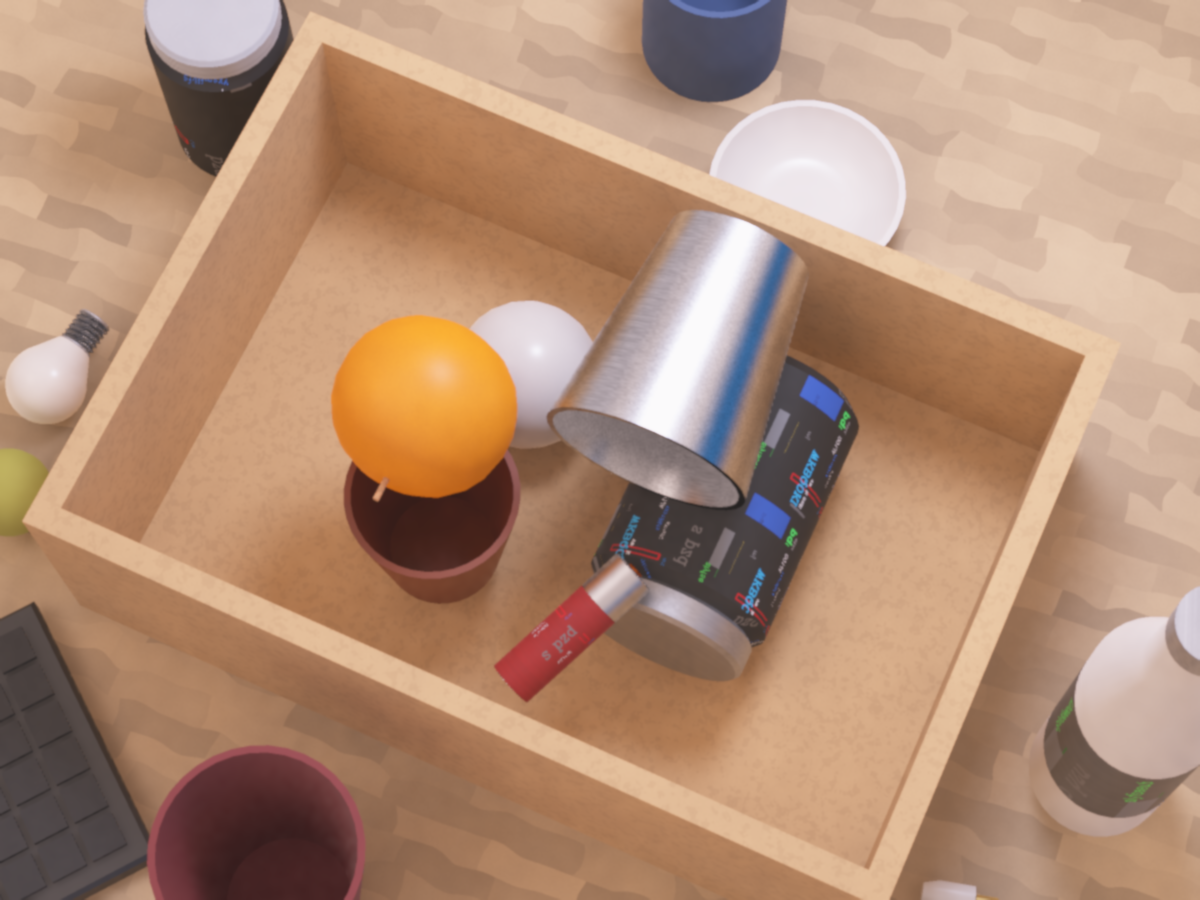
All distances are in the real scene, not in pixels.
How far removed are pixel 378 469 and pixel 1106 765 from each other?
1.037 feet

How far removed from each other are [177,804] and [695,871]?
8.78 inches

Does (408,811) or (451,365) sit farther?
(408,811)

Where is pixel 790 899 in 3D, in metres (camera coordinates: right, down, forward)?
(0.078, 0.185, 1.027)

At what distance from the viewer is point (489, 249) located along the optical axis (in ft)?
3.899

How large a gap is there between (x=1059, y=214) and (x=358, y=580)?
0.378m

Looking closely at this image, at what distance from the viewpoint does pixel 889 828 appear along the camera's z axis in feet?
3.199

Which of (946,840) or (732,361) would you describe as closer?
(732,361)

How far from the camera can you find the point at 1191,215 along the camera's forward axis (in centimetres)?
119.8

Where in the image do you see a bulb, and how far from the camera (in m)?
[55, 372], 1.133 m

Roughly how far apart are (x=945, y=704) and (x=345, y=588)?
291mm

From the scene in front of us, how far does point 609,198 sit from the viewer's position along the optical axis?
1.110 m

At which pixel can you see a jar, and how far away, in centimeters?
(734, 552), 105.3 centimeters

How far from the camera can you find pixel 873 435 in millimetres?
1156

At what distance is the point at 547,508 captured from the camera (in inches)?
45.03

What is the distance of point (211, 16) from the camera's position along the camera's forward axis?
1104 mm

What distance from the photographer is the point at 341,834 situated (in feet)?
3.416

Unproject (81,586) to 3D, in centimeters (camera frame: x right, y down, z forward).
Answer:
(-22.6, 6.0, 108.9)

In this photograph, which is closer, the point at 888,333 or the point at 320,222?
the point at 888,333
